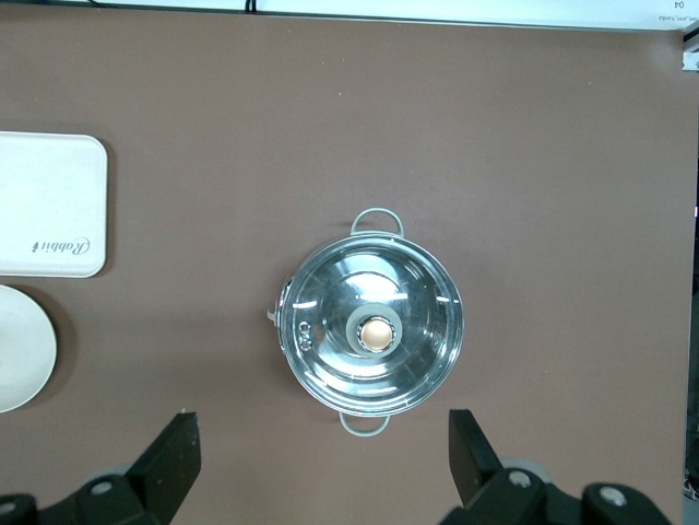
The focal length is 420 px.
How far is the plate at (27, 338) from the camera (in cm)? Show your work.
Real size ≈ 16.0 cm
Edges: (28, 296), (28, 400)
Apparent size = 400 − 296 = 104 px
Depth = focal length × real size / apparent size = 420 × 16.0 / 104 = 64.6 cm
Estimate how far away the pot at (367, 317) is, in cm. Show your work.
Real size ≈ 24.5 cm
Edges: (311, 254), (431, 394)
Apparent size = √((431 − 311)² + (394 − 254)²) = 184 px
Depth = focal length × real size / apparent size = 420 × 24.5 / 184 = 55.9 cm
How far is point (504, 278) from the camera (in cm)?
69.5
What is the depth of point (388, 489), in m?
0.70
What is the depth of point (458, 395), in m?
0.70
